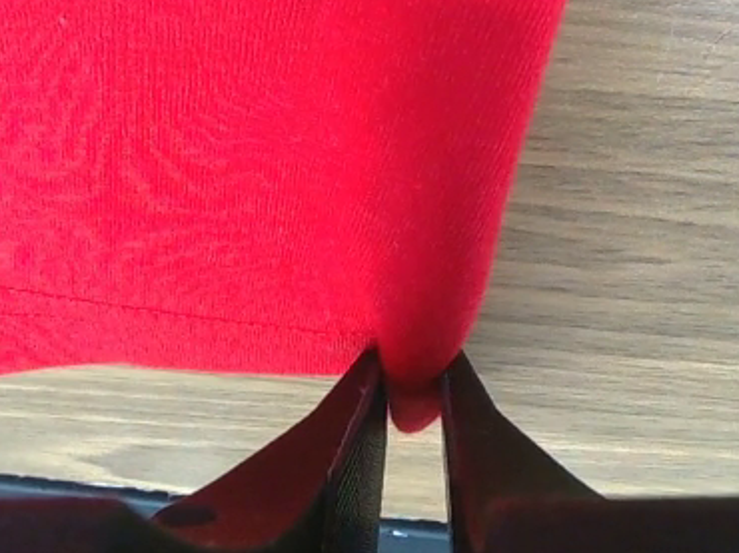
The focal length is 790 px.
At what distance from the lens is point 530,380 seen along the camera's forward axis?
151 mm

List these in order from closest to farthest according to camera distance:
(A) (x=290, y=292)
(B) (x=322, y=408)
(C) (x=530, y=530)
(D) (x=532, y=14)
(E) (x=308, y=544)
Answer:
(C) (x=530, y=530) → (E) (x=308, y=544) → (D) (x=532, y=14) → (B) (x=322, y=408) → (A) (x=290, y=292)

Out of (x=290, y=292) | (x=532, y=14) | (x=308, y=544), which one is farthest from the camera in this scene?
(x=290, y=292)

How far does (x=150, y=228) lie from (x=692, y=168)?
3.31 inches

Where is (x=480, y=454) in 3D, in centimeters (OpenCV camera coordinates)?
(1.3, 2.1, 9.3)

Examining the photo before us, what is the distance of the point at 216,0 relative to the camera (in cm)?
9.6

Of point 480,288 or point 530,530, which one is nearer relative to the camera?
point 530,530

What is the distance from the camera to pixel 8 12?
102 millimetres

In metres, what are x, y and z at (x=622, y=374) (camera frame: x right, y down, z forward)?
(0.048, 0.019, 0.145)

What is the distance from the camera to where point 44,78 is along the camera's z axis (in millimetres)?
110

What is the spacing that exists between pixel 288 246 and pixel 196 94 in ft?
0.10

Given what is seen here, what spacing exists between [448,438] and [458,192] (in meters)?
0.04

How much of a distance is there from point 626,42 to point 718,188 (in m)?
0.03

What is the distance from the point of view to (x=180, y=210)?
4.97 inches

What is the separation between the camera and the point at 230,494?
0.08 meters

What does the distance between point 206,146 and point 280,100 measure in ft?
0.05

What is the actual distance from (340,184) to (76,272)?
54 millimetres

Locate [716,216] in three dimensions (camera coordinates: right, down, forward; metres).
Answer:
(0.051, -0.009, 0.111)

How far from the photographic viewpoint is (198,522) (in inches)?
2.86

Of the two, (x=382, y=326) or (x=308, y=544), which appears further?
(x=382, y=326)

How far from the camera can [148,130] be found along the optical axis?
0.376 feet

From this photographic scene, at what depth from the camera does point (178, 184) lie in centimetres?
12.2
